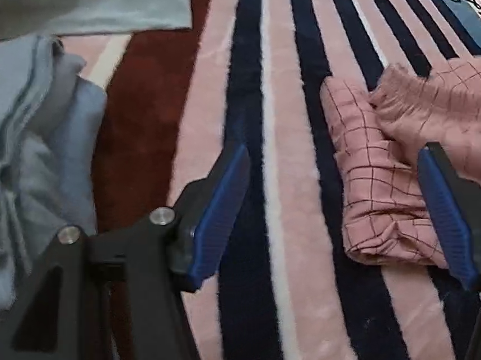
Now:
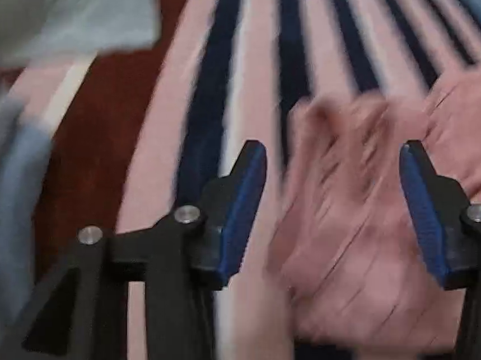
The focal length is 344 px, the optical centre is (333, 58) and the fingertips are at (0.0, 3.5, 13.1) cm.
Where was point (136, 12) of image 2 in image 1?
out of view
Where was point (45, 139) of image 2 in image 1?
[100, 101]
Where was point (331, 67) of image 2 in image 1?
[343, 60]
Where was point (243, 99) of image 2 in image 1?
[272, 81]
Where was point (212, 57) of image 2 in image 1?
[241, 44]
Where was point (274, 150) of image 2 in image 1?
[305, 127]
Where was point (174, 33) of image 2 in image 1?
[205, 21]
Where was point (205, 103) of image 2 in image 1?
[241, 82]
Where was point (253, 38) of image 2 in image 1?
[273, 31]
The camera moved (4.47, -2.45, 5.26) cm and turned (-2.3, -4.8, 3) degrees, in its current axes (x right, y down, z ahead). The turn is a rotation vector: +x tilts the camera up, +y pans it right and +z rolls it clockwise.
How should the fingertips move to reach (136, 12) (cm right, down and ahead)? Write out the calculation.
Match in image 1: out of view, so can't triangulate
Estimated depth ~ 29.8 cm
Right of the camera ~ -19.6 cm
Down from the camera ~ -4.6 cm
From the fingertips = (right, down, depth) - fingertips = (-19.6, -4.6, 29.8) - (0.0, 3.5, 13.1) = (-19.6, -8.1, 16.7) cm
Between the fingers? no
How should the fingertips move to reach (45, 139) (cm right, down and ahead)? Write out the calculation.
Match in image 1: (100, 101)
Lens distortion: too large to triangulate
Estimated depth ~ 16.1 cm
Right of the camera ~ -19.0 cm
Down from the camera ~ 5.3 cm
From the fingertips = (right, down, depth) - fingertips = (-19.0, 5.3, 16.1) - (0.0, 3.5, 13.1) = (-19.0, 1.8, 3.0) cm
Between the fingers? no
